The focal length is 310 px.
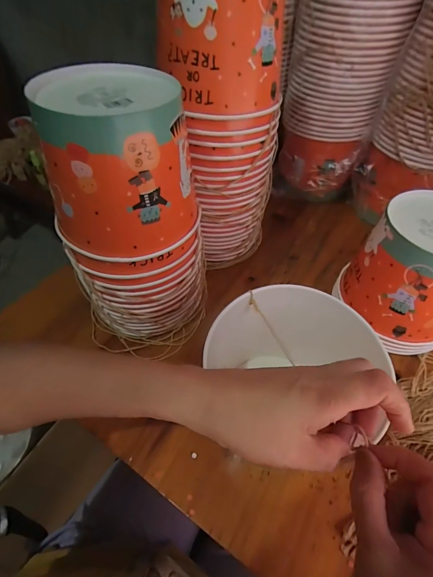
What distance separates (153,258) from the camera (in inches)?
13.19

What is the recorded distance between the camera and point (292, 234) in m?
0.57

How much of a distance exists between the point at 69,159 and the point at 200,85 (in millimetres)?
176

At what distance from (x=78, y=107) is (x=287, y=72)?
41.6 centimetres

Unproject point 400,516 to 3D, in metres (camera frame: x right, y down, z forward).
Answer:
(0.120, 0.149, 0.202)

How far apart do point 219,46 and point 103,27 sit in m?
1.22

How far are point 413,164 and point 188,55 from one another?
1.215ft

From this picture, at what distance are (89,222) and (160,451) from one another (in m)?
0.26

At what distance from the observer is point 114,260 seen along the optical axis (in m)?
0.33

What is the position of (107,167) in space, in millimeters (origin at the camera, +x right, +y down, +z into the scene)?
(-90, -100, 256)

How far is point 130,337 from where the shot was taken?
44.4 cm

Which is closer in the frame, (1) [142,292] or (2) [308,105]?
(1) [142,292]

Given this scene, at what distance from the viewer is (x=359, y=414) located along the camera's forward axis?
0.745 ft

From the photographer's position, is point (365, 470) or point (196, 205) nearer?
point (365, 470)

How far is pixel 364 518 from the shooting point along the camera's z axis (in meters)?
0.19

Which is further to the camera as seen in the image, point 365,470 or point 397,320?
point 397,320

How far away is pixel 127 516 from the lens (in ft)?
1.38

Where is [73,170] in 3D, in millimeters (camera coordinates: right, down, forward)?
(-121, -100, 261)

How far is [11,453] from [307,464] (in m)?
0.58

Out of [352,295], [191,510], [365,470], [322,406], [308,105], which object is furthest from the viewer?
[308,105]

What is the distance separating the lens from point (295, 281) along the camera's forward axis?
503 mm

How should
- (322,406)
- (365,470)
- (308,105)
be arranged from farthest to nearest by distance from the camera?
(308,105)
(365,470)
(322,406)

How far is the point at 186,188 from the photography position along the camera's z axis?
322 mm
